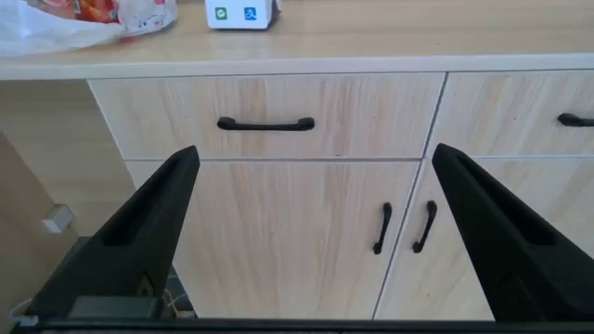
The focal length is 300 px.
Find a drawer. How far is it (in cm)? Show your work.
Pixel: (369, 109)
Edges: (106, 119), (432, 115)
Span in pixels = √((432 - 106)² + (119 - 115)²) = 326 px
True span ≈ 47.0 cm
Depth = focal length · true span / span in pixels = 300 · 47.0 / 326 = 43.3 cm
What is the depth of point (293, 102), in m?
0.41
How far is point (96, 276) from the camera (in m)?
0.07
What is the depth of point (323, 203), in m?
0.56
